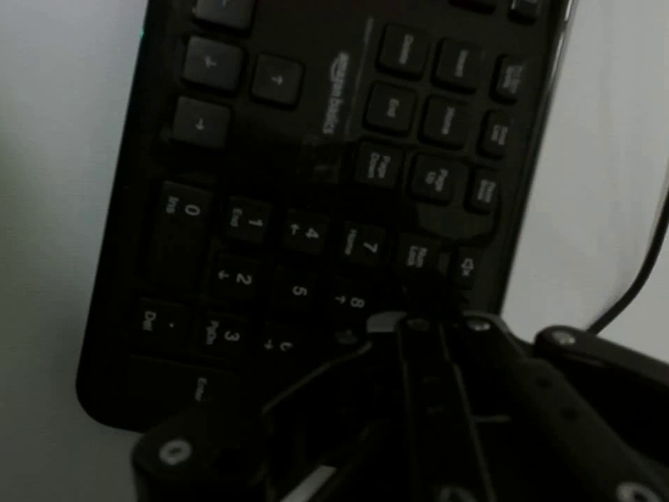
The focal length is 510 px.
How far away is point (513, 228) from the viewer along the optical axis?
0.179m

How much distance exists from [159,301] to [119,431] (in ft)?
0.176

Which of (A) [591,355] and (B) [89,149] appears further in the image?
(B) [89,149]

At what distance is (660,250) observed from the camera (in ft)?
0.712

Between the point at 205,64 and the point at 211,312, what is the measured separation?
7.8cm

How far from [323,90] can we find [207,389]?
10.5 cm

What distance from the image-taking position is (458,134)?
17.0 centimetres

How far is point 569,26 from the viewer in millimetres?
189

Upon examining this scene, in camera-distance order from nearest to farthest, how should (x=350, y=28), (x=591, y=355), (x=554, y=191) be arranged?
(x=591, y=355) → (x=350, y=28) → (x=554, y=191)

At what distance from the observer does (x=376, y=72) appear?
16.7cm

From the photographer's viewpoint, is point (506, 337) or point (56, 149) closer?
point (506, 337)

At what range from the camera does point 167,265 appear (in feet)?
0.533

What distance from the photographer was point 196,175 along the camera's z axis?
16.2 centimetres

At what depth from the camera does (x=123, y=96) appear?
0.168m

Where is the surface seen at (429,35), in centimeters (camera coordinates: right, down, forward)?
(3.1, -7.1, 16.9)

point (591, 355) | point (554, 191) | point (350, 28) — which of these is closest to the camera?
point (591, 355)

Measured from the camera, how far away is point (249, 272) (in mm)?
165

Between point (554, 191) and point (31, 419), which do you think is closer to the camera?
point (31, 419)

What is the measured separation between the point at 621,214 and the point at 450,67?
0.329 feet

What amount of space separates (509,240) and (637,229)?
0.072 meters

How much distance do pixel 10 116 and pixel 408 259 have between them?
5.39 inches

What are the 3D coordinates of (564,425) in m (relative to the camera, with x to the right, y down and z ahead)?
(0.038, 0.029, 0.086)

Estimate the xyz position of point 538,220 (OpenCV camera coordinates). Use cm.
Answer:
(8.0, -1.2, 20.4)
